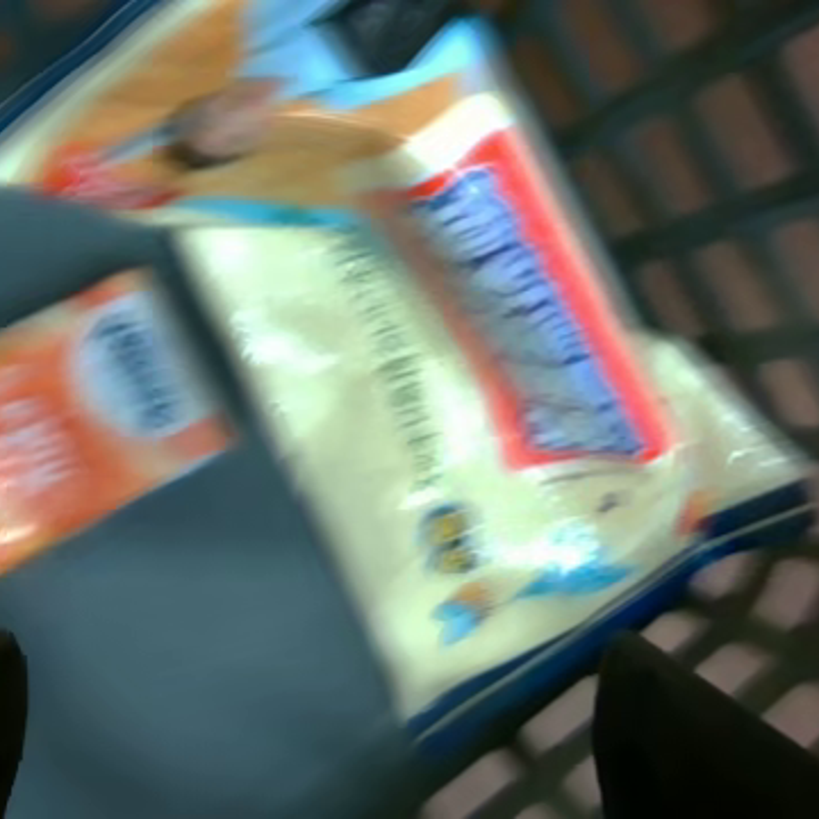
Is the small orange tissue packet within a radius of 2 inches around the gripper fingertips?
A: No B: Yes
A
